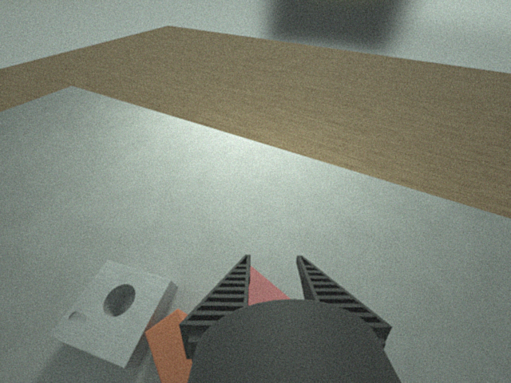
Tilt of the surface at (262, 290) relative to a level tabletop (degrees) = 0 degrees
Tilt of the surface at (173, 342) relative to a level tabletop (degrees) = 0 degrees
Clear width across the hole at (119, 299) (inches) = 1.5 in
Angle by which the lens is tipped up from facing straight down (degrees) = 40 degrees
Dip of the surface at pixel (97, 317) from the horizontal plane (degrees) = 0 degrees
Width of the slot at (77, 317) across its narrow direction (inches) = 0.4 in
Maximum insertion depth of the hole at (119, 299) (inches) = 1.3 in
